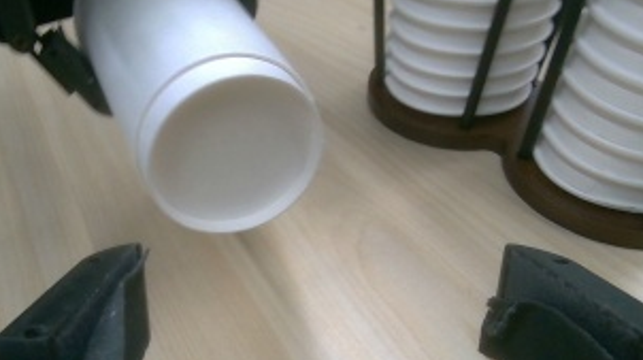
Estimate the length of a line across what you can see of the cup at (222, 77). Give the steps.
Real size ≈ 5.6 cm
Edges: (122, 125), (278, 51)
Size in the image = √((278 - 122)² + (125 - 51)²) = 173 px
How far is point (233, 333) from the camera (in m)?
0.192
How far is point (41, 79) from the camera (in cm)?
34.5
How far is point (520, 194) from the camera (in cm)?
23.6
